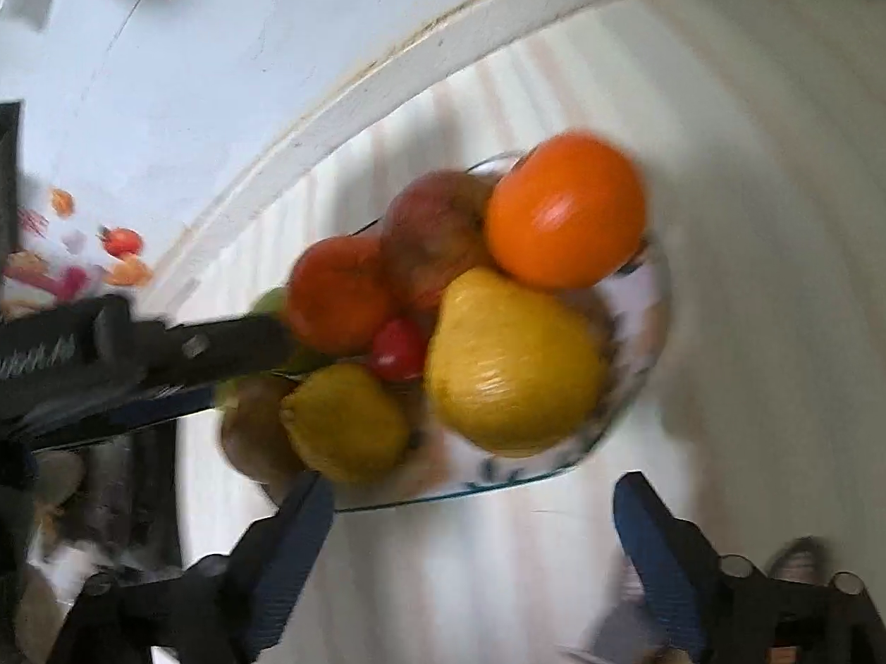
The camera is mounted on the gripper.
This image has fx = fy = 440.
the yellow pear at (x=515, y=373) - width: 6.1 centimeters
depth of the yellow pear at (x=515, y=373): 13.6 centimeters
